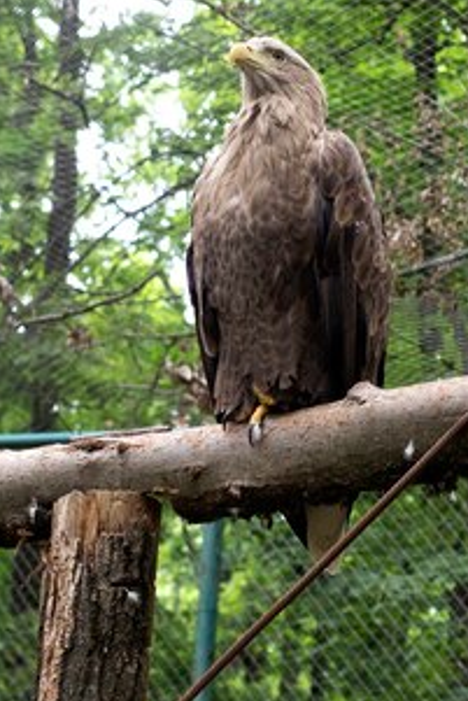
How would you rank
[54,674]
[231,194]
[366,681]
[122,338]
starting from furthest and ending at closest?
[122,338], [366,681], [231,194], [54,674]

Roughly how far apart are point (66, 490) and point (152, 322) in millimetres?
10099

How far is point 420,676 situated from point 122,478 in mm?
6450

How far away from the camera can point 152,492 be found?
5.70 metres

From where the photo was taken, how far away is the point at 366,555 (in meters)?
12.4

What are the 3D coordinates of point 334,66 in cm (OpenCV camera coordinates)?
(34, -95, 1378)

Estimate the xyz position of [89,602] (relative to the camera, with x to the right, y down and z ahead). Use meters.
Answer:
(-0.19, 0.33, 5.47)

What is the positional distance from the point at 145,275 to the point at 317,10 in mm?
2997

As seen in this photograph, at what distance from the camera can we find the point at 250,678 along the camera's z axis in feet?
42.6

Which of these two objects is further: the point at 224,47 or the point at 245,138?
the point at 224,47

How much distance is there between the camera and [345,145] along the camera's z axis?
740 centimetres

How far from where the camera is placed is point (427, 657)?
39.8ft

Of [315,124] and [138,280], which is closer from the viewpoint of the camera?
[315,124]

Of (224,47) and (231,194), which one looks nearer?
(231,194)

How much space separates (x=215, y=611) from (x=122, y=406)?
4303mm

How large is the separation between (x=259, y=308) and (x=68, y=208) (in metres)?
9.05

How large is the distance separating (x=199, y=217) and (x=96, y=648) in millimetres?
2185

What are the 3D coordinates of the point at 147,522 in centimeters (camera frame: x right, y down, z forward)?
(-12, 23, 560)

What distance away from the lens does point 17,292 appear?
16.3 meters

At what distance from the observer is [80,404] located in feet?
51.2

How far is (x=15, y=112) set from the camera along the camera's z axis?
47.2ft

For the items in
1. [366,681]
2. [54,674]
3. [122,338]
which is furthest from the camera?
[122,338]

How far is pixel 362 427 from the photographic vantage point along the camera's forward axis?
17.9 feet
